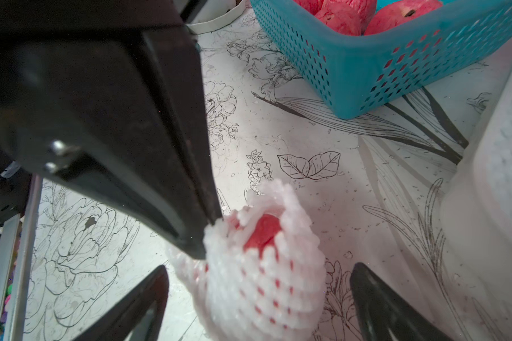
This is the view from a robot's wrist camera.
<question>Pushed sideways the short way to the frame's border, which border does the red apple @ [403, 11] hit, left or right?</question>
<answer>right</answer>
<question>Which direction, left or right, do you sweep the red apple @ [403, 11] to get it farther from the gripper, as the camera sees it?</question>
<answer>right</answer>
